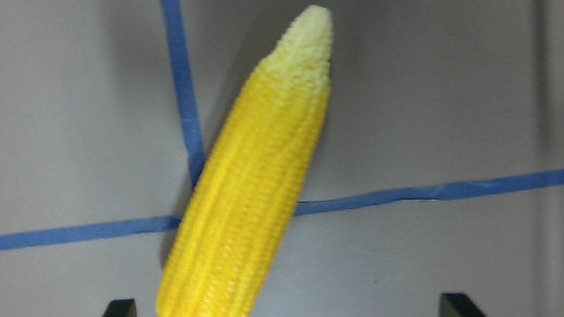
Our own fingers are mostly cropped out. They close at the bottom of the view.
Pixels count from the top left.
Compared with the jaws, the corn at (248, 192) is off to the left.
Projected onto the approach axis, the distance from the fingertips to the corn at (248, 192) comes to 8.0 cm.
